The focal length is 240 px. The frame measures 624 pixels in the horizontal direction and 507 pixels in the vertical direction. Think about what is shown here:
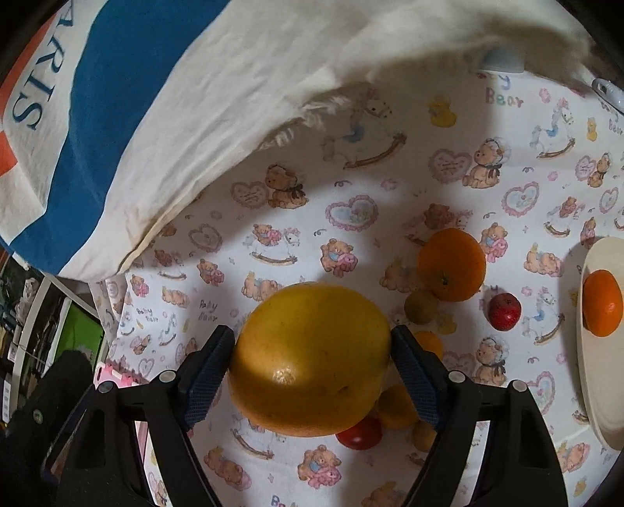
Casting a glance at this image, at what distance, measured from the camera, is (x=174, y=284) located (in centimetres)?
25.0

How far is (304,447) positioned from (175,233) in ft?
0.697

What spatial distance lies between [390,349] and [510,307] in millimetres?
97

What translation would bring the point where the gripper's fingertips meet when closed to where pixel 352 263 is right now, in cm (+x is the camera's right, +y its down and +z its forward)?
(3.2, -3.7, 6.4)

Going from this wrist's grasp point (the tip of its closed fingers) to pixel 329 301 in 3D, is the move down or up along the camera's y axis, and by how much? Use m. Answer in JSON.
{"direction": "up", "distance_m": 0.020}

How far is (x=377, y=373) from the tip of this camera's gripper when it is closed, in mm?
47

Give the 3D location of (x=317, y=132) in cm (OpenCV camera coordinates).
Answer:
(0.3, -7.2, 11.7)

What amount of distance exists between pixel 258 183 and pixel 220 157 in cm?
8.0

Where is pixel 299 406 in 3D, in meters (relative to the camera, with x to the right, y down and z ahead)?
(-0.005, 0.056, 0.082)

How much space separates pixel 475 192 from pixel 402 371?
12.2 cm

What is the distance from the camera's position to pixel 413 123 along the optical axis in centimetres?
10.3

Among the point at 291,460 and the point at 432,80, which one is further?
the point at 291,460

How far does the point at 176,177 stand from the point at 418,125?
0.393ft

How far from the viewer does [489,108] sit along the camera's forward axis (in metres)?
0.081

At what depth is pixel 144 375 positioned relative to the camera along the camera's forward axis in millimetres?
222

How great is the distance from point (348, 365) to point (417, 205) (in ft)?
0.370

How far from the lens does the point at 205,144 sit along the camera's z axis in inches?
2.74

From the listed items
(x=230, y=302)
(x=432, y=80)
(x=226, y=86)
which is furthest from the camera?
(x=230, y=302)

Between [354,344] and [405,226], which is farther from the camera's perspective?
[405,226]

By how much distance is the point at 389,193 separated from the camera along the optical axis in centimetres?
14.3

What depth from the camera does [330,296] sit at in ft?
0.337

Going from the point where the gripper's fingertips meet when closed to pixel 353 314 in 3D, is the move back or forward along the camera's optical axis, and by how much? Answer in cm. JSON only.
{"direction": "back", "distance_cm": 3.1}

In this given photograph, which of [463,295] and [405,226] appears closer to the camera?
[463,295]

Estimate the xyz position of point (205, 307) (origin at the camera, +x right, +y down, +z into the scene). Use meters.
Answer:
(-0.118, 0.048, 0.243)

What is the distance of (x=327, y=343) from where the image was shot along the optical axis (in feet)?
0.289

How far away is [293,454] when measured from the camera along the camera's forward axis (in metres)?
0.127

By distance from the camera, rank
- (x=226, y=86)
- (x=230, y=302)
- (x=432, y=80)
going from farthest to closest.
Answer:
(x=230, y=302)
(x=432, y=80)
(x=226, y=86)
